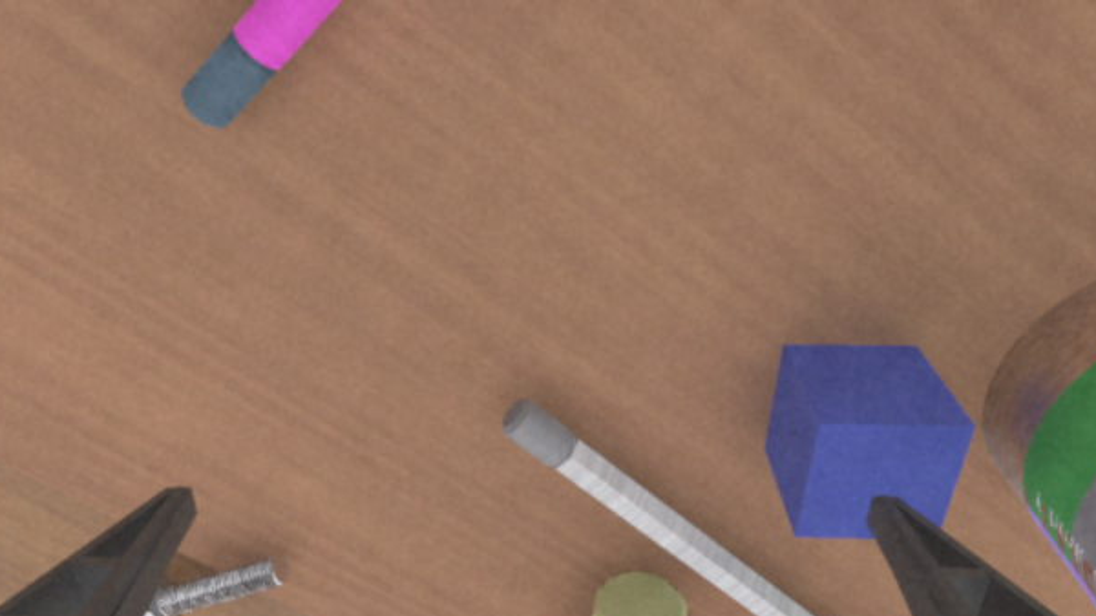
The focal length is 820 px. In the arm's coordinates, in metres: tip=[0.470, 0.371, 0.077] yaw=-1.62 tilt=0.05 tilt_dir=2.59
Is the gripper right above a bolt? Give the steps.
Bolt: pixel (210, 591)
Spot straight below the gripper: (536, 384)
Error right in the image: about -0.065 m
Error up in the image: about -0.047 m
Image right, in the arm's axes = (cos(yaw), sin(yaw)) = (cos(-1.62), sin(-1.62)) = (-0.049, -0.999)
Image up, in the arm's axes = (-sin(yaw), cos(yaw)) = (0.999, -0.049)
Move = error right * image right + error up * image up = -0.065 * (-0.049, -0.999) + (-0.047) * (0.999, -0.049) = (-0.044, 0.067) m
Target = tip + move = (0.470, 0.371) + (-0.044, 0.067) = (0.426, 0.438) m
Length of the move = sqrt((-0.044)^2 + 0.067^2) = 0.080 m
Lined up (within 0.02 m)? 0.080 >= 0.02, so no
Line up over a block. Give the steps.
Block: pixel (863, 435)
Spot straight below the gripper: (536, 384)
Error right in the image: about 0.048 m
Error up in the image: about 0.007 m, ignoring height (the point only appears below the landing spot because of the viewpoint)
Image right, in the arm's axes = (cos(yaw), sin(yaw)) = (cos(-1.62), sin(-1.62)) = (-0.049, -0.999)
Image up, in the arm's axes = (-sin(yaw), cos(yaw)) = (0.999, -0.049)
Move = error right * image right + error up * image up = 0.048 * (-0.049, -0.999) + 0.007 * (0.999, -0.049) = (0.005, -0.048) m
Target = tip + move = (0.470, 0.371) + (0.005, -0.048) = (0.475, 0.323) m
Length of the move = sqrt(0.005^2 + (-0.048)^2) = 0.048 m
Already lined up (within 0.02 m)? 0.048 >= 0.02, so no
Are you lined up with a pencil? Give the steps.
Pencil: pixel (667, 529)
Spot straight below the gripper: (536, 384)
Error right in the image: about 0.024 m
Error up in the image: about -0.027 m
Image right, in the arm's axes = (cos(yaw), sin(yaw)) = (cos(-1.62), sin(-1.62)) = (-0.049, -0.999)
Image up, in the arm's axes = (-sin(yaw), cos(yaw)) = (0.999, -0.049)
Move = error right * image right + error up * image up = 0.024 * (-0.049, -0.999) + (-0.027) * (0.999, -0.049) = (-0.028, -0.023) m
Target = tip + move = (0.470, 0.371) + (-0.028, -0.023) = (0.442, 0.348) m
Length of the move = sqrt((-0.028)^2 + (-0.023)^2) = 0.036 m
Lined up (within 0.02 m)? 0.036 >= 0.02, so no
